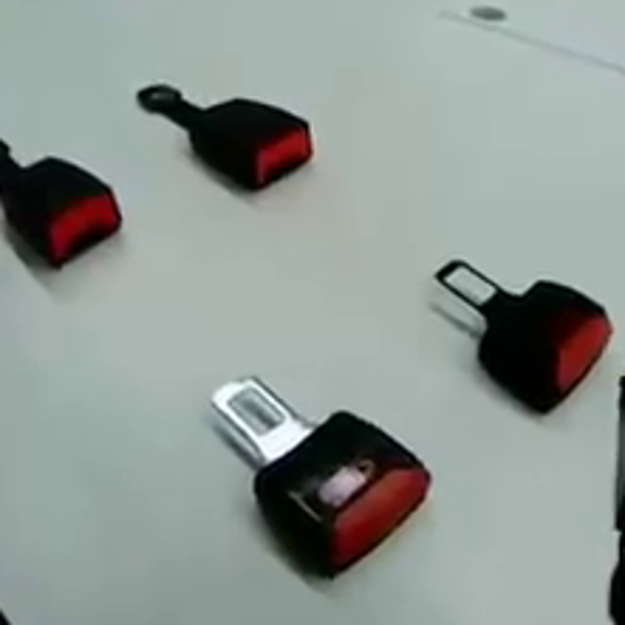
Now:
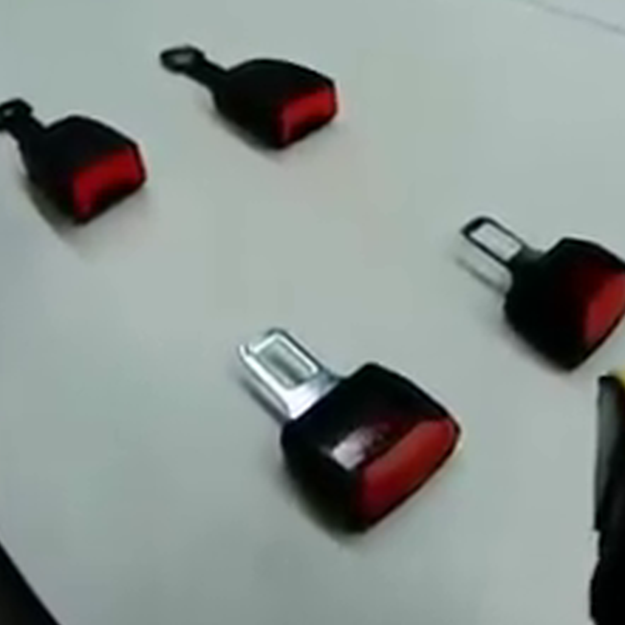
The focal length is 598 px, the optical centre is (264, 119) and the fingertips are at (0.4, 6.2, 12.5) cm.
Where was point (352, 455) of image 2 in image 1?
[325, 502]
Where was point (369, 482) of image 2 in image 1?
[341, 528]
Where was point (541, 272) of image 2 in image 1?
[515, 317]
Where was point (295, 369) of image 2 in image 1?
[268, 415]
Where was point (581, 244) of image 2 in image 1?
[555, 288]
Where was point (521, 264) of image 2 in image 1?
[495, 308]
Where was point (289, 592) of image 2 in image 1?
out of view
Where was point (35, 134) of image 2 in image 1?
[13, 175]
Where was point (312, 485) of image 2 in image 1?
[285, 530]
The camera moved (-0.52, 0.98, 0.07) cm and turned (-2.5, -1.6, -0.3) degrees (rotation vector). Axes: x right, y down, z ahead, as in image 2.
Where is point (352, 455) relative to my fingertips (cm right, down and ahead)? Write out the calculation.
In image 1: (325, 502)
Lens distortion: too large to triangulate
Depth ≈ 16.6 cm
Right of the camera ≈ 2.8 cm
Down from the camera ≈ 10.6 cm
From the fingertips = (right, down, depth) - fingertips = (2.8, 10.6, 16.6) - (0.4, 6.2, 12.5) = (2.4, 4.4, 4.1) cm
Would the fingertips close on that exact spot? no
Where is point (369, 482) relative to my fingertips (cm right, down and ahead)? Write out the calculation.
In image 1: (341, 528)
Lens distortion: too large to triangulate
Depth ≈ 16.0 cm
Right of the camera ≈ 3.3 cm
Down from the camera ≈ 11.3 cm
From the fingertips = (right, down, depth) - fingertips = (3.3, 11.3, 16.0) - (0.4, 6.2, 12.5) = (2.9, 5.1, 3.5) cm
Would the fingertips close on that exact spot? no
